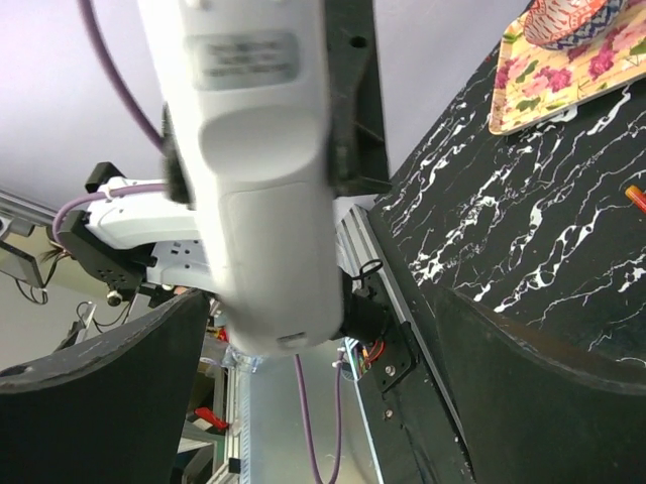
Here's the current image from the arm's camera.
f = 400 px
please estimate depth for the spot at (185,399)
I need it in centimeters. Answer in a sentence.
The estimated depth of the spot at (185,399) from the camera is 12.3 cm.

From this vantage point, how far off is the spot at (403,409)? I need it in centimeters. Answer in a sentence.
From the lens, the spot at (403,409) is about 49.8 cm away.

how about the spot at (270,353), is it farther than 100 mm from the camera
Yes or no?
Yes.

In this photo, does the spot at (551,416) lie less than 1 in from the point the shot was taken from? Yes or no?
No.

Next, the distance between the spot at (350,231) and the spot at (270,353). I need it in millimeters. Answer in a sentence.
Measured point to point, the spot at (350,231) and the spot at (270,353) are 665 mm apart.

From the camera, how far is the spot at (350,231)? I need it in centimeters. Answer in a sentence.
Measured from the camera, the spot at (350,231) is 80.1 cm away.

